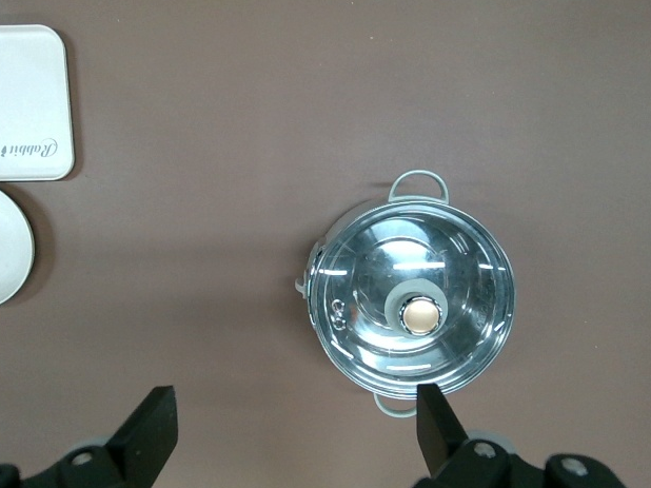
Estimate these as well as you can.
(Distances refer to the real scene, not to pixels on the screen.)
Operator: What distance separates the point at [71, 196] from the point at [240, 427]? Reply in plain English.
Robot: approx 44.5 centimeters
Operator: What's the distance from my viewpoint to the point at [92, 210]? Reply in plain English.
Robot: 61.5 centimeters or so.
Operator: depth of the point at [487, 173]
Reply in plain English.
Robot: Looks like 59.1 centimeters.
